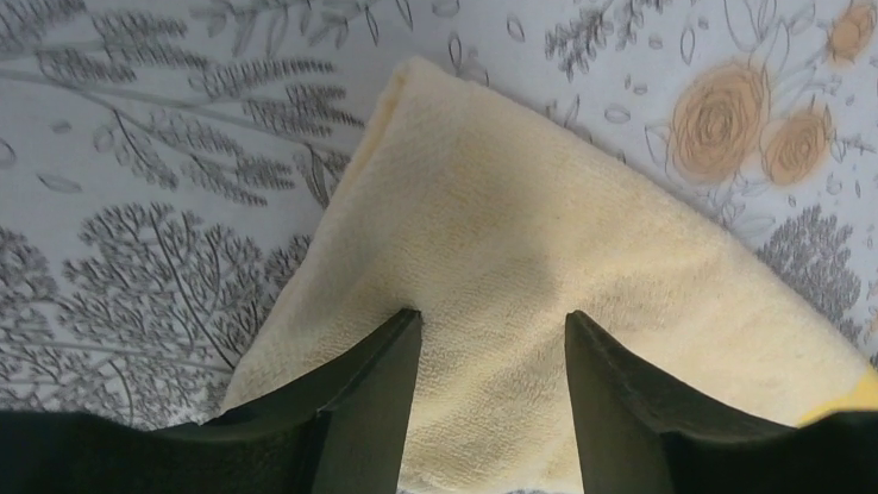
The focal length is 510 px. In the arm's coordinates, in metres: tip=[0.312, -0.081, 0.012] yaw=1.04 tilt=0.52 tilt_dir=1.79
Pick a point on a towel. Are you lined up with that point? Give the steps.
Towel: at (491, 227)
Spot straight below the gripper: (483, 310)
Error right in the image: about 0.004 m
Error up in the image: about 0.028 m
Image right, in the arm's axes = (cos(yaw), sin(yaw)) = (cos(1.04), sin(1.04)) = (0.506, 0.862)
Image up, in the arm's axes = (-sin(yaw), cos(yaw)) = (-0.862, 0.506)
Move = error right * image right + error up * image up = 0.004 * (0.506, 0.862) + 0.028 * (-0.862, 0.506) = (-0.022, 0.018) m
New position = tip + move = (0.312, -0.081) + (-0.022, 0.018) = (0.290, -0.063) m
Length of the move = sqrt((-0.022)^2 + 0.018^2) = 0.028 m
Lined up (within 0.02 m)? 0.028 >= 0.02, so no
